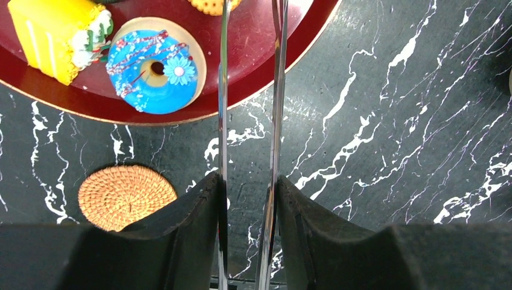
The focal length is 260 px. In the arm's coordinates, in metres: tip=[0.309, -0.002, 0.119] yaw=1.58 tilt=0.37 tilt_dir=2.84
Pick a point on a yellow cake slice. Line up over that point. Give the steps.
Yellow cake slice: pixel (60, 36)
Going straight down, the gripper lands at: (235, 109)
Offset right in the picture ~ -0.104 m
Offset up in the picture ~ 0.071 m
Picture right, in the arm's axes = (cos(yaw), sin(yaw)) = (cos(1.58), sin(1.58)) = (-0.009, 1.000)
Picture up, in the arm's axes = (-sin(yaw), cos(yaw)) = (-1.000, -0.009)
Move = offset right * picture right + offset up * picture up = -0.104 * (-0.009, 1.000) + 0.071 * (-1.000, -0.009) = (-0.070, -0.105) m
New position = tip + move = (0.309, -0.002) + (-0.070, -0.105) = (0.239, -0.107) m
Distance to move = sqrt((-0.070)**2 + (-0.105)**2) = 0.126 m
Lined up to begin with (within 0.02 m)? 0.126 >= 0.02, so no
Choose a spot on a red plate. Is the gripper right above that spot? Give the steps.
Red plate: pixel (302, 24)
Going straight down, the gripper lands at: (235, 109)
Offset right in the picture ~ 0.053 m
Offset up in the picture ~ 0.072 m
Picture right, in the arm's axes = (cos(yaw), sin(yaw)) = (cos(1.58), sin(1.58)) = (-0.009, 1.000)
Picture up, in the arm's axes = (-sin(yaw), cos(yaw)) = (-1.000, -0.009)
Move = offset right * picture right + offset up * picture up = 0.053 * (-0.009, 1.000) + 0.072 * (-1.000, -0.009) = (-0.072, 0.052) m
New position = tip + move = (0.309, -0.002) + (-0.072, 0.052) = (0.237, 0.050) m
Distance to move = sqrt((-0.072)**2 + 0.052**2) = 0.089 m
Lined up (within 0.02 m)? 0.089 >= 0.02, so no
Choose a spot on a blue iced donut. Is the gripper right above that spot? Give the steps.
Blue iced donut: pixel (156, 71)
Going straight down, the gripper lands at: (235, 109)
Offset right in the picture ~ -0.061 m
Offset up in the picture ~ 0.040 m
Picture right, in the arm's axes = (cos(yaw), sin(yaw)) = (cos(1.58), sin(1.58)) = (-0.009, 1.000)
Picture up, in the arm's axes = (-sin(yaw), cos(yaw)) = (-1.000, -0.009)
Move = offset right * picture right + offset up * picture up = -0.061 * (-0.009, 1.000) + 0.040 * (-1.000, -0.009) = (-0.039, -0.061) m
New position = tip + move = (0.309, -0.002) + (-0.039, -0.061) = (0.270, -0.063) m
Distance to move = sqrt((-0.039)**2 + (-0.061)**2) = 0.072 m
Lined up (within 0.02 m)? 0.072 >= 0.02, so no
